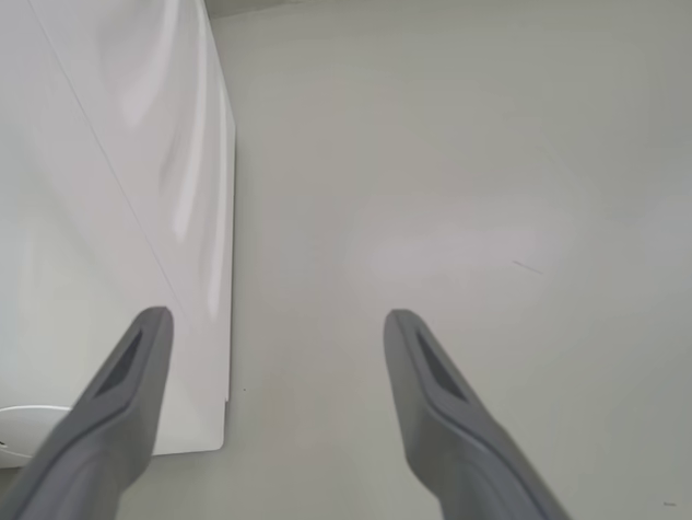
Which of the surface at column 575, row 20 and the surface at column 329, row 286 is at the front, depth-wise?
(A) the surface at column 575, row 20 (B) the surface at column 329, row 286
B
Which of the surface at column 683, row 262 and the surface at column 374, row 152 is at the front, depth-wise?
(A) the surface at column 683, row 262 (B) the surface at column 374, row 152
A
Which of the surface at column 496, row 216 and the surface at column 400, row 106 is at the front, depth-wise?
(A) the surface at column 400, row 106 (B) the surface at column 496, row 216
B
Estimate how far from the lens the surface at column 603, row 206 is.
(A) 0.32 m (B) 0.17 m (C) 0.60 m
C
